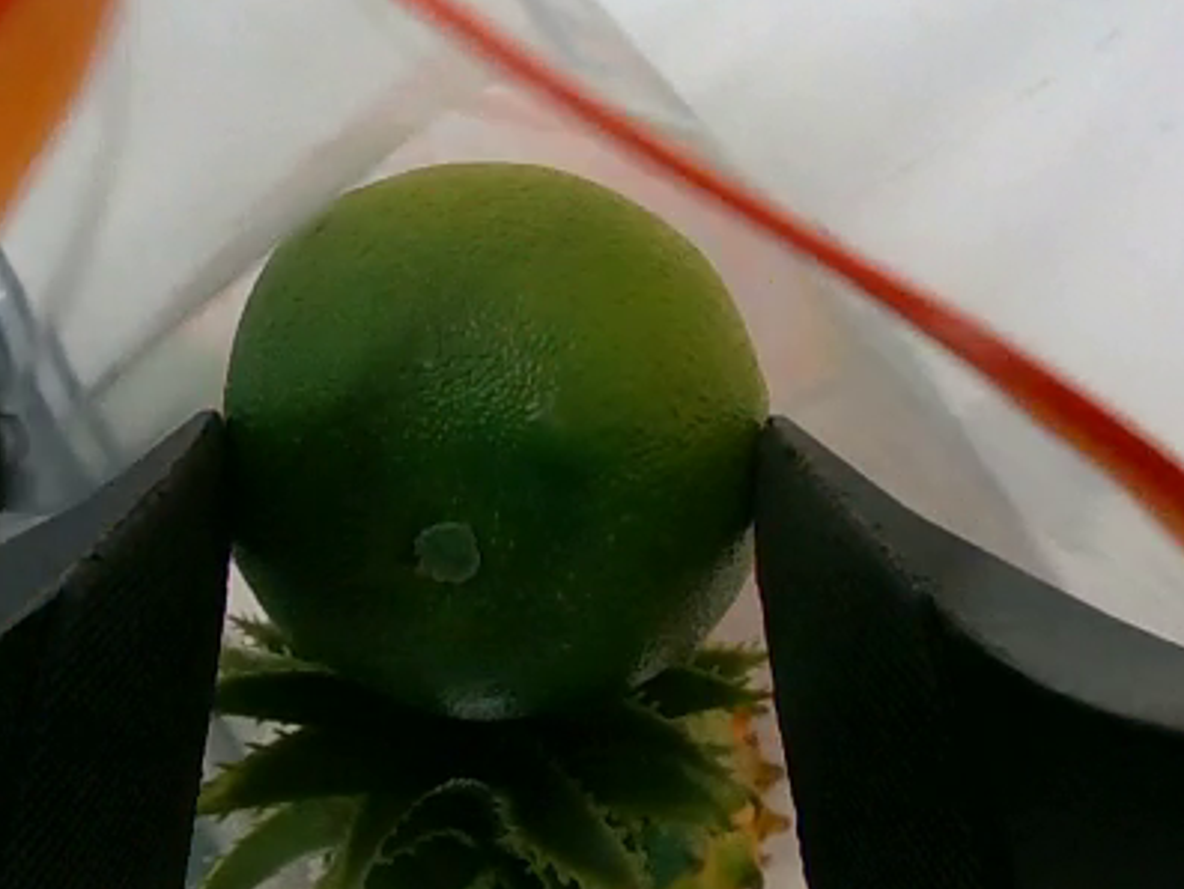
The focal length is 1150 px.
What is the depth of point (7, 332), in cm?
46.3
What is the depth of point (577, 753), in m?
0.145
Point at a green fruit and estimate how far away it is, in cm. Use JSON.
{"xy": [490, 395], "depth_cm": 12.4}
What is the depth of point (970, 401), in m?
0.329
